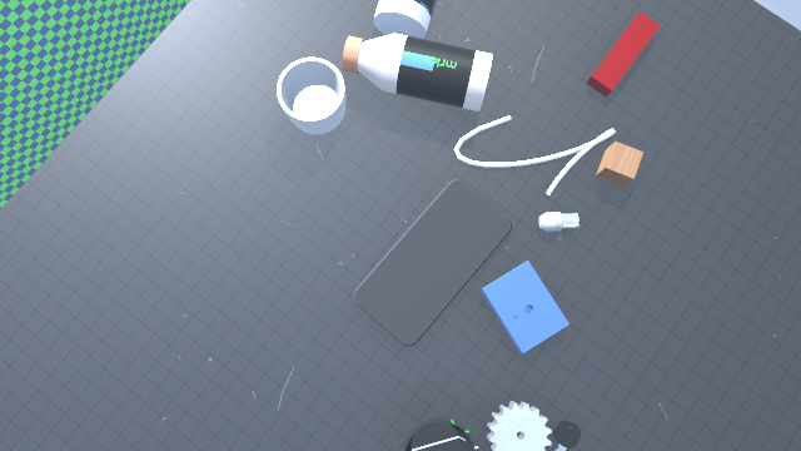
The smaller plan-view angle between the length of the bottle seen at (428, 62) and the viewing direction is 77°.
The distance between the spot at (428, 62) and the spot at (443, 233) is 14 cm.
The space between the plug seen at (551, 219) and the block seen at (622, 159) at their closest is 4 cm.
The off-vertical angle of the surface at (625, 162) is 90°.
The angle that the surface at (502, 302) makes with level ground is 1°.
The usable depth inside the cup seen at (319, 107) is 4 cm.
